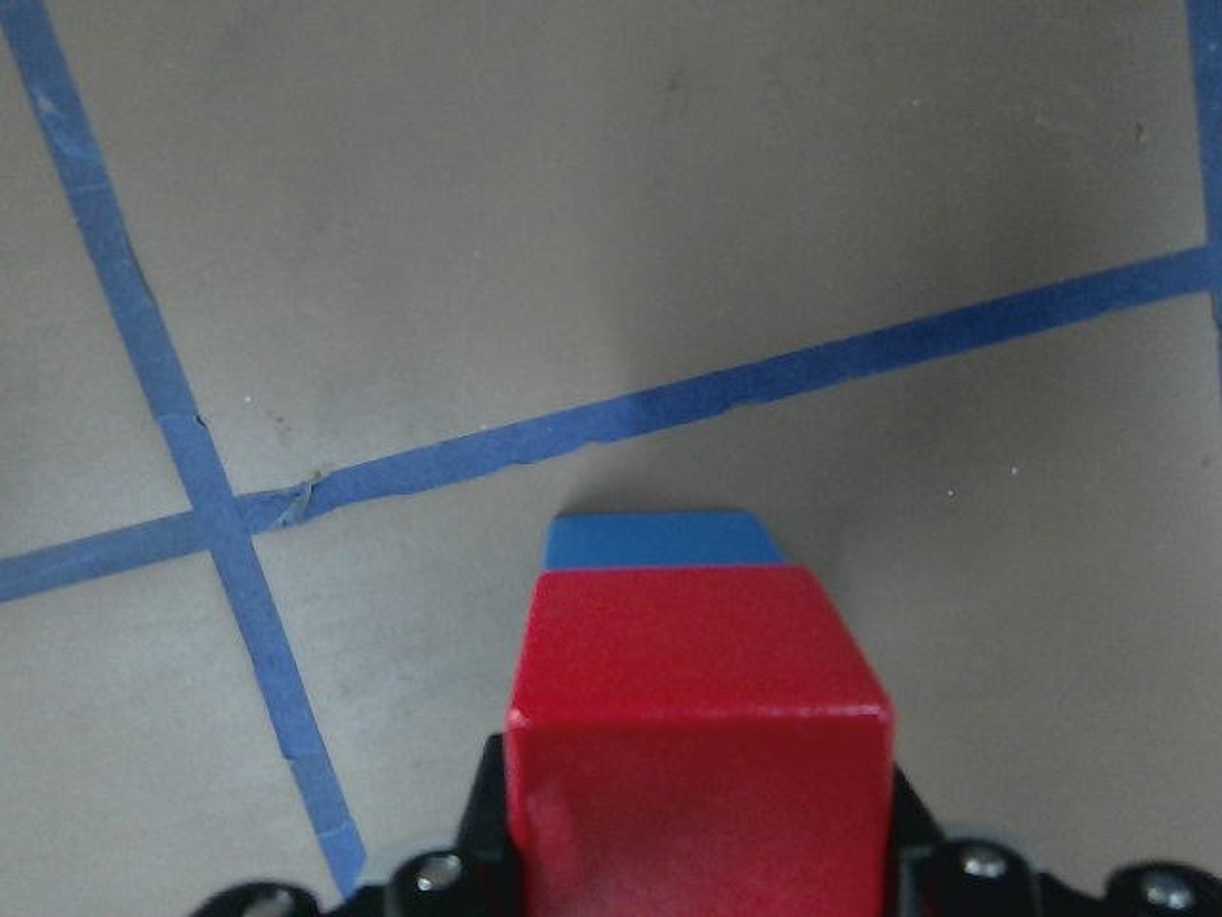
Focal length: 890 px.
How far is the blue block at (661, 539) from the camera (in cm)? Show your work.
Actual span ≈ 4.9 cm
Edges: (546, 542), (769, 537)
Span in pixels = √((769 - 546)² + (542 - 537)²) = 223 px
Depth = focal length × actual span / span in pixels = 890 × 4.9 / 223 = 19.6 cm
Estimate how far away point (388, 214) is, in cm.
19.2
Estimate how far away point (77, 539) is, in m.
0.206
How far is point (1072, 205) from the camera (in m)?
0.197
